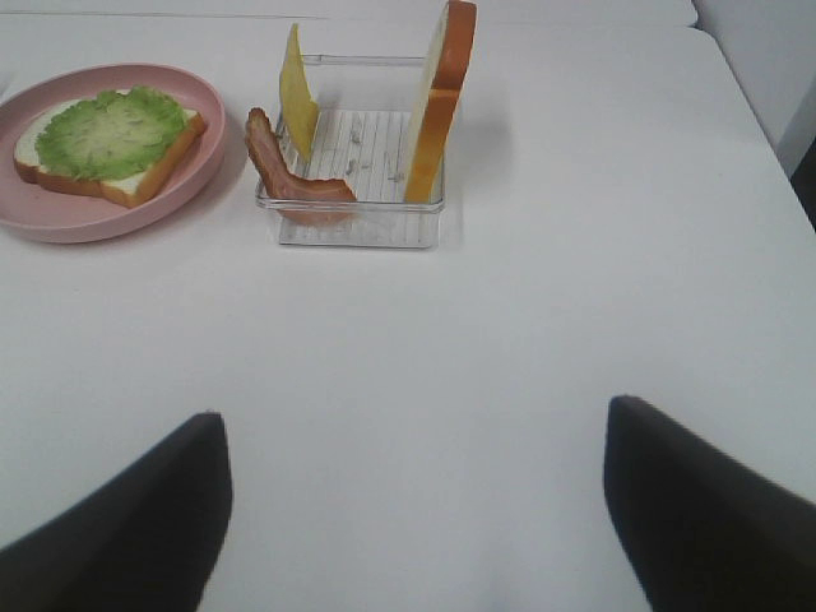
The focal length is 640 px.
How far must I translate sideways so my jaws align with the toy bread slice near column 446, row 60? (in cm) right 3.2
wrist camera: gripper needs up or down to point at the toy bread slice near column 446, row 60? up
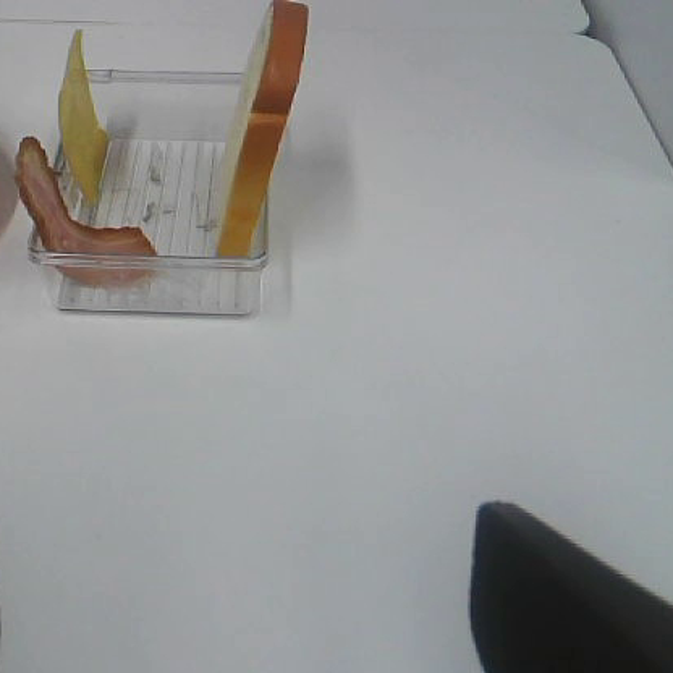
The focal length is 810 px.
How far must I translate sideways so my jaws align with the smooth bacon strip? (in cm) left 8.1
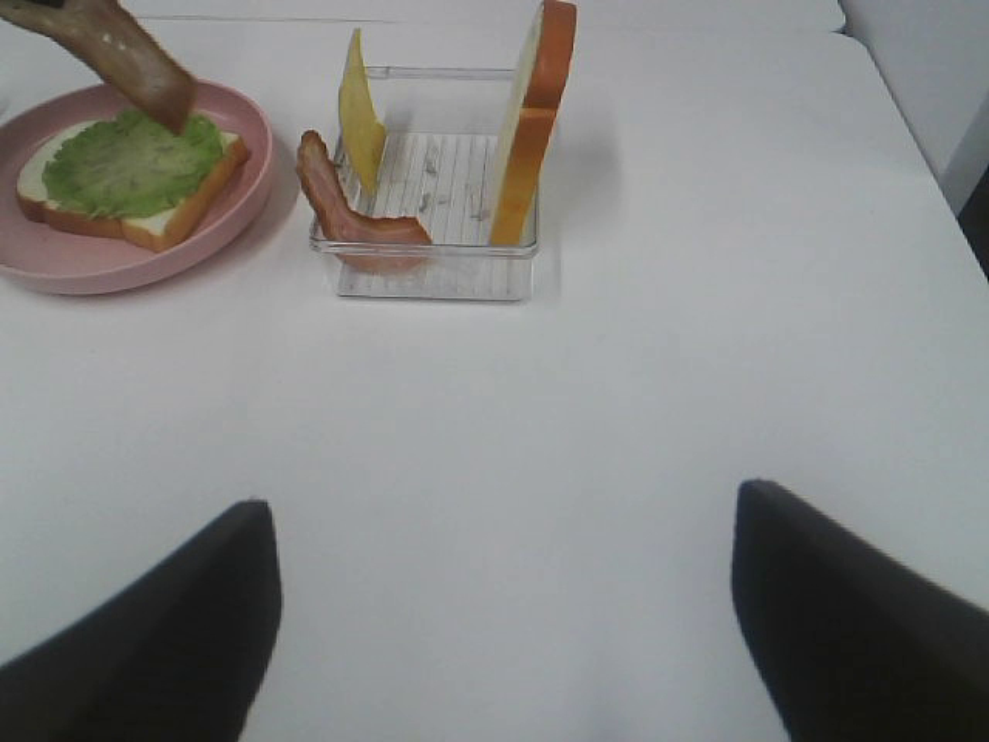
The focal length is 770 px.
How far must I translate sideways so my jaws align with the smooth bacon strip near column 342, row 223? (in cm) left 8.1
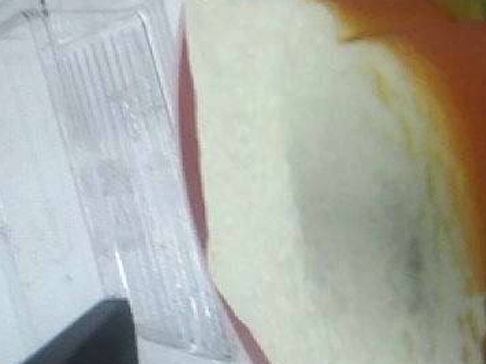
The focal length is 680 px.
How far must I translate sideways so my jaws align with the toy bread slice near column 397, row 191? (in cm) right 0.9
